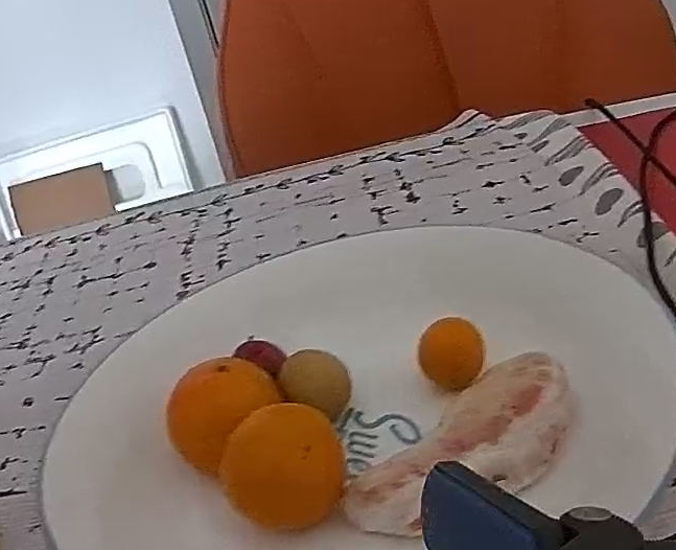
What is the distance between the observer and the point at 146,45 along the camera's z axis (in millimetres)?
1638

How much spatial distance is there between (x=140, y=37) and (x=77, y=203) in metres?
0.410

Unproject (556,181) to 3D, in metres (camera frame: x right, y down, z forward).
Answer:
(0.120, -0.050, 0.412)

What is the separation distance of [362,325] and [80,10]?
59.88 inches

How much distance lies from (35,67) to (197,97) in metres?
0.381

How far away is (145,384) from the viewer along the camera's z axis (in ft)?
0.927

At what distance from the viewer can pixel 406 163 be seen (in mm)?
493

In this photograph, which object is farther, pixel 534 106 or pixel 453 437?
pixel 534 106

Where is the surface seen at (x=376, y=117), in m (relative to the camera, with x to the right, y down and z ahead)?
(0.040, -0.151, 0.749)

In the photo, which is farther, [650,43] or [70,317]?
[650,43]

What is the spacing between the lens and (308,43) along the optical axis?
724mm

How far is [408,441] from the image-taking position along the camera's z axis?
0.852 ft

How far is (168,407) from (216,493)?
3.4 centimetres

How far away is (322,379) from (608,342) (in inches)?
3.86

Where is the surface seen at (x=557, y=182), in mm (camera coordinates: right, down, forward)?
(121, -49, 412)

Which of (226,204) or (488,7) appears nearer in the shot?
(226,204)

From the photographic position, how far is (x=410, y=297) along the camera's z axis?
0.310 m

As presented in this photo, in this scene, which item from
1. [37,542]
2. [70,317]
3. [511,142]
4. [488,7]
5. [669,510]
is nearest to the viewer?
[669,510]

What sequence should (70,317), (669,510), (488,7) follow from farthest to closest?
(488,7)
(70,317)
(669,510)

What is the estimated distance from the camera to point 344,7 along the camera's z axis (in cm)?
74.0

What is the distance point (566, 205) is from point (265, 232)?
16.5 centimetres

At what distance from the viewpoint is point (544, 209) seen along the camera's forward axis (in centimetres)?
39.4

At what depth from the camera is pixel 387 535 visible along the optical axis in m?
0.223
